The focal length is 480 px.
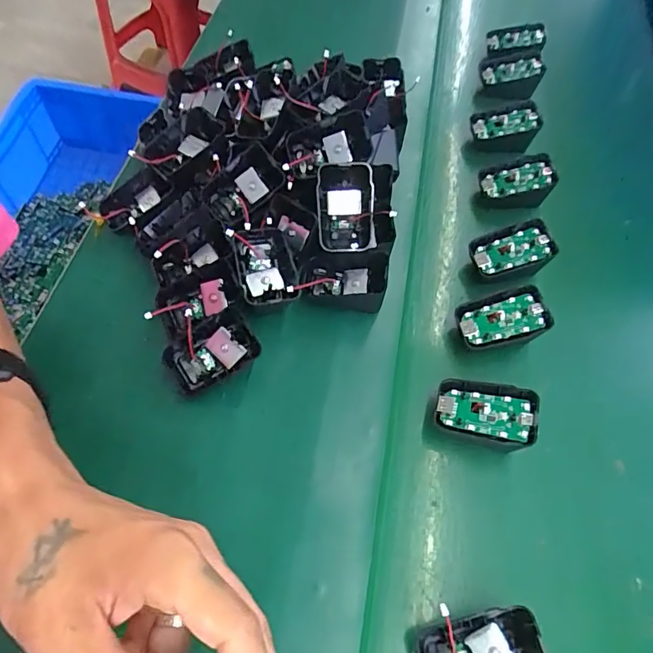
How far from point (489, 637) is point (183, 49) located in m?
1.488

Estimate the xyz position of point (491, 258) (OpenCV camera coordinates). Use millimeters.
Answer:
(146, -60, 421)

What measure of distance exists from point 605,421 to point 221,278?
0.322 metres

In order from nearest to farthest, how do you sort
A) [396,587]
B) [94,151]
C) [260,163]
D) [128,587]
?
1. [128,587]
2. [396,587]
3. [260,163]
4. [94,151]

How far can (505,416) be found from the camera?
1.121 ft

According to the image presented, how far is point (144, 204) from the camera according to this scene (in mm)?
429

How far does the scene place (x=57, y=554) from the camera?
187mm

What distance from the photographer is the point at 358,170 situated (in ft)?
1.262

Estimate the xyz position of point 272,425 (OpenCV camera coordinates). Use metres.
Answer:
(-0.039, 0.072, 0.345)

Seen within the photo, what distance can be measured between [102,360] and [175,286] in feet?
0.259

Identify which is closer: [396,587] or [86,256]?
[396,587]

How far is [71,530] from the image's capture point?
0.627 feet

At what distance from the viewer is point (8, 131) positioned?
0.912 m

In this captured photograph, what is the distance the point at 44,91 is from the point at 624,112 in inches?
41.22

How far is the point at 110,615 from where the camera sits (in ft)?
0.613

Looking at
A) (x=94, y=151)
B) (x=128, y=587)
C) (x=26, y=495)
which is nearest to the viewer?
(x=128, y=587)

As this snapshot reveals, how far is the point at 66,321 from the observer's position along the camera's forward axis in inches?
15.28

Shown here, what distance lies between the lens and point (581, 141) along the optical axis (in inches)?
25.42

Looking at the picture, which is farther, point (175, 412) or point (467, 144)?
point (467, 144)

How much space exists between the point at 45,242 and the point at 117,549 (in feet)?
2.739

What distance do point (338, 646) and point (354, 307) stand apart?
0.234 meters

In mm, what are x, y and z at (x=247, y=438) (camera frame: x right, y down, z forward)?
(-56, 80, 341)

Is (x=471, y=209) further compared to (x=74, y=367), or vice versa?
(x=471, y=209)
